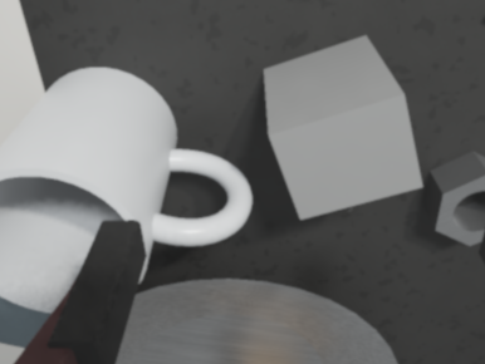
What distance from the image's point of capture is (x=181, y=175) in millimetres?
252

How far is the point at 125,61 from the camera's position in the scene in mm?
217

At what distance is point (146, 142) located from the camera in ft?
0.631

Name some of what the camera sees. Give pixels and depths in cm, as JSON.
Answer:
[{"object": "mug", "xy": [97, 154], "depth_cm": 16.6}, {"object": "nut", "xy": [464, 182], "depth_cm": 23.0}, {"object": "block", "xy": [339, 129], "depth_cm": 16.6}, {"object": "plate", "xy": [227, 344], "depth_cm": 32.2}]

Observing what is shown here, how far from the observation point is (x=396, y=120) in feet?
0.539

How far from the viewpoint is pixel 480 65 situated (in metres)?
0.217

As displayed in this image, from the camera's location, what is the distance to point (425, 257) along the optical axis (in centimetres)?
28.3

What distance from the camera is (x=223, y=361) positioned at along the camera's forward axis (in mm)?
333
